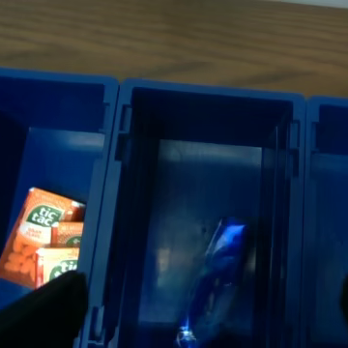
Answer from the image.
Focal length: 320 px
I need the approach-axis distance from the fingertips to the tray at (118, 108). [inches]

About 3.5 in

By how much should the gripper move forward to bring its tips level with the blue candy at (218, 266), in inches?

About 3.1 in

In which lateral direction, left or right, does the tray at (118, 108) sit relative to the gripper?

Left

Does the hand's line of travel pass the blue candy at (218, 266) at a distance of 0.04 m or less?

No

